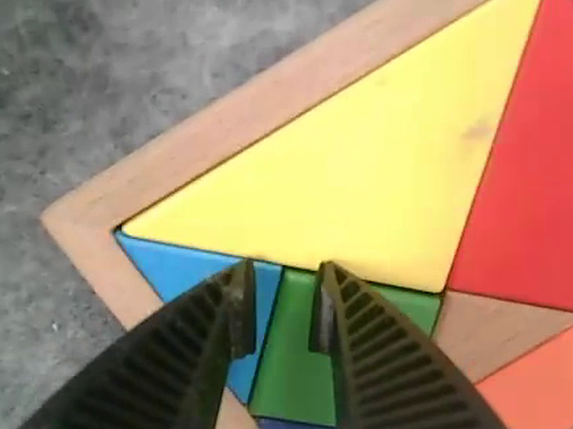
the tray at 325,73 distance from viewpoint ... 11.4 centimeters
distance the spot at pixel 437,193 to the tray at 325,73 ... 3.5 centimeters
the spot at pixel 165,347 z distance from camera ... 9.8 centimeters
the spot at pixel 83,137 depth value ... 12.2 centimeters
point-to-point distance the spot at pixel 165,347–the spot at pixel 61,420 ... 2.0 centimeters
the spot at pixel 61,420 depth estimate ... 8.2 centimeters
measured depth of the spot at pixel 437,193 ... 12.5 centimeters
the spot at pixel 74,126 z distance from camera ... 12.1 centimeters
